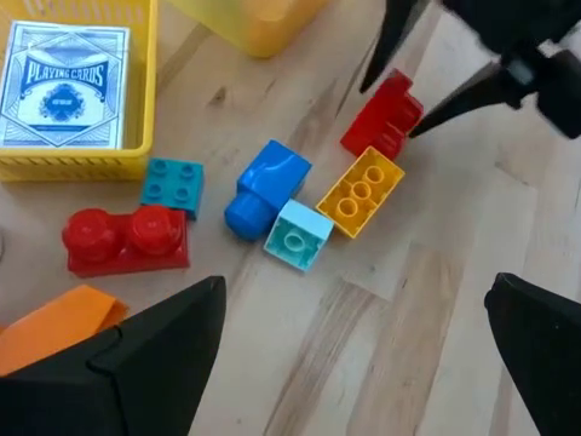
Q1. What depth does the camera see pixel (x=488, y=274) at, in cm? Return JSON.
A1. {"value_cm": 27.2}

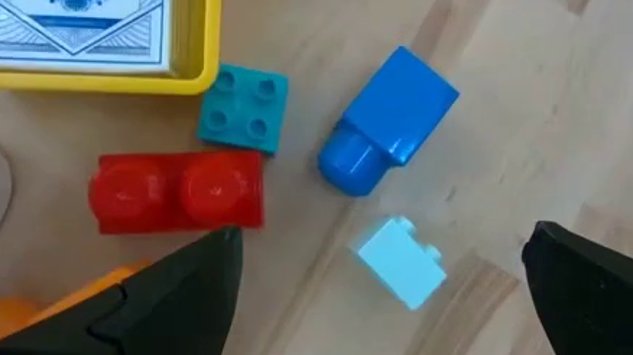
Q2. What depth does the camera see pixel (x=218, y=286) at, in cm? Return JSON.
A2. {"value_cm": 9.2}

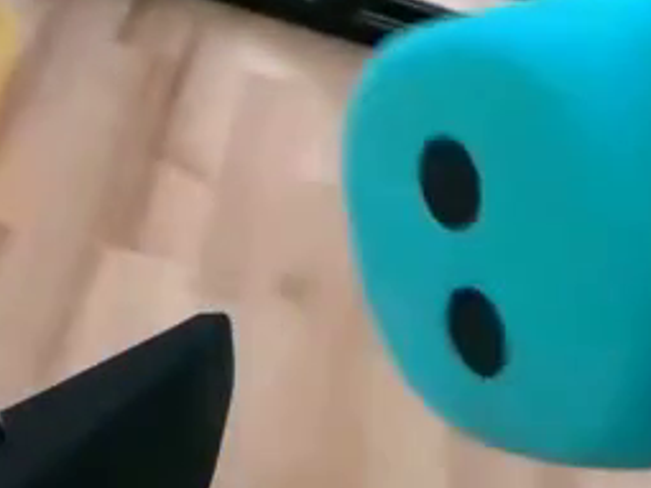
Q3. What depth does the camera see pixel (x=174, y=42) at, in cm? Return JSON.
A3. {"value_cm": 58.8}

